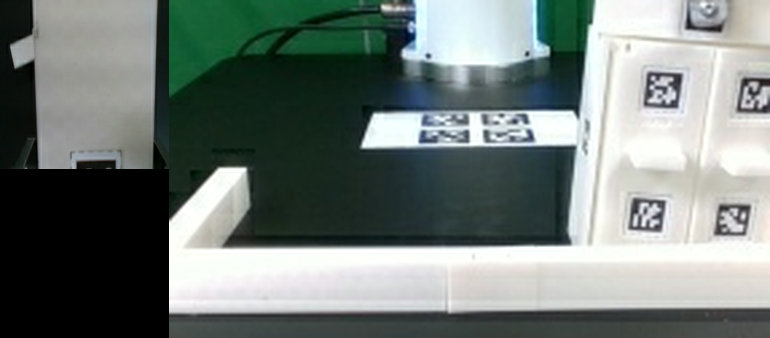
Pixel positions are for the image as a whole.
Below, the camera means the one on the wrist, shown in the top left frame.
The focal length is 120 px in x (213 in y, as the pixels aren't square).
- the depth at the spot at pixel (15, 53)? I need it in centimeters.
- The distance from the camera to the spot at pixel (15, 53) is 18.8 cm.
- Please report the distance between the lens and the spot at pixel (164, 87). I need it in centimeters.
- The z-distance from the camera to the spot at pixel (164, 87) is 23.3 cm.
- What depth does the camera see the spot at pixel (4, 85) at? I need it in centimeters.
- The spot at pixel (4, 85) is at a depth of 22.1 cm.
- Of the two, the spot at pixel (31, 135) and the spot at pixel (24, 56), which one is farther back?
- Comparing the spot at pixel (31, 135) with the spot at pixel (24, 56), the object at greater depth is the spot at pixel (31, 135).
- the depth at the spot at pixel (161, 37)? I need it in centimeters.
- The camera is separated from the spot at pixel (161, 37) by 22.5 cm.
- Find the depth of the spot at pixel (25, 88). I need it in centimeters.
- From where the picture was taken, the spot at pixel (25, 88) is about 22.3 cm away.
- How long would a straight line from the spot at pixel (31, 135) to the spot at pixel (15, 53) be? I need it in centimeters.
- The spot at pixel (31, 135) and the spot at pixel (15, 53) sit about 9.4 cm from each other.
